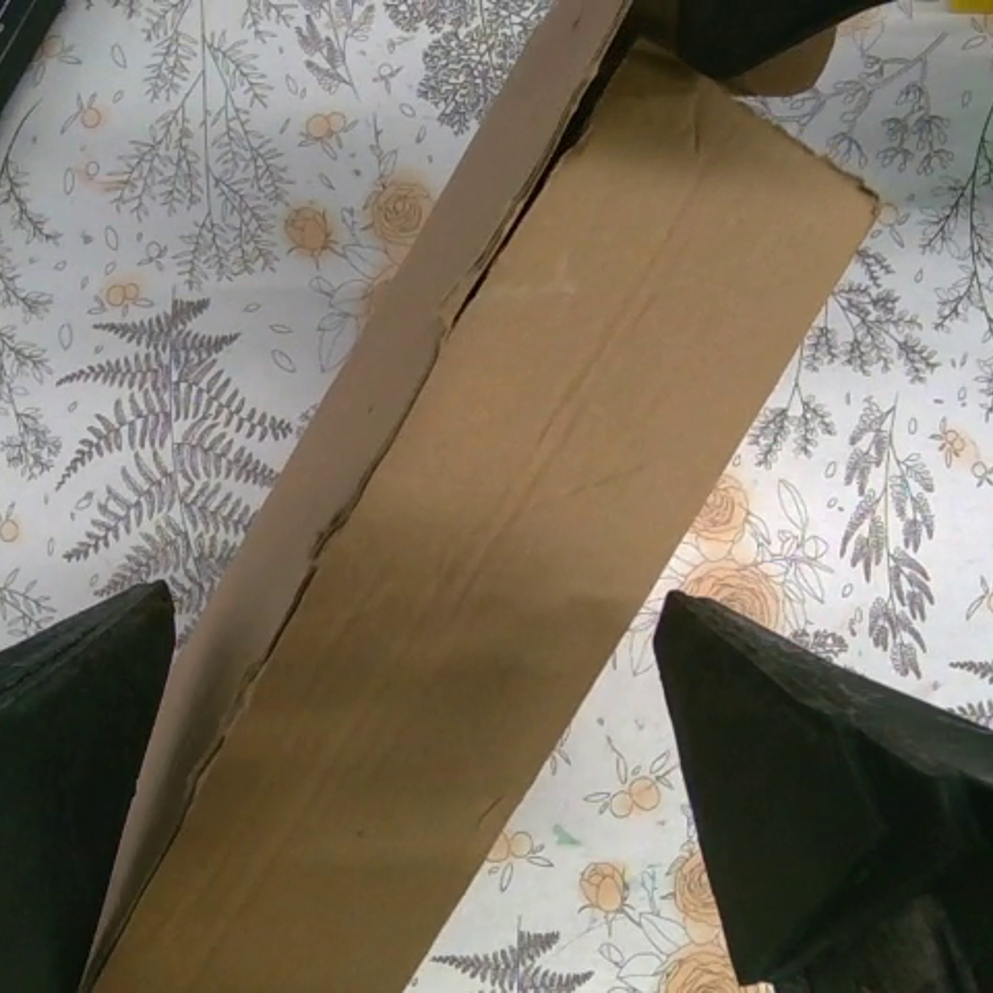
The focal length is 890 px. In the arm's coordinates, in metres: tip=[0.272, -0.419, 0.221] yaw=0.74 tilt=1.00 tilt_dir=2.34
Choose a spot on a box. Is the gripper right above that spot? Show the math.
Box: at (609, 290)
Spot straight below the gripper: (411, 618)
Error right in the picture ≈ 0.036 m
Error up in the picture ≈ 0.060 m
Picture right, in the arm's axes = (cos(yaw), sin(yaw)) = (cos(0.74), sin(0.74)) = (0.738, 0.674)
Picture up, in the arm's axes = (-sin(yaw), cos(yaw)) = (-0.674, 0.738)
Move = error right × picture right + error up × picture up = 0.036 × (0.738, 0.674) + 0.060 × (-0.674, 0.738) = (-0.014, 0.069) m
Target = tip + move = (0.272, -0.419) + (-0.014, 0.069) = (0.258, -0.350) m
Distance to move = √((-0.014)² + 0.069²) = 0.070 m
Lined up (within 0.02 m)? 0.070 ≥ 0.02, so no
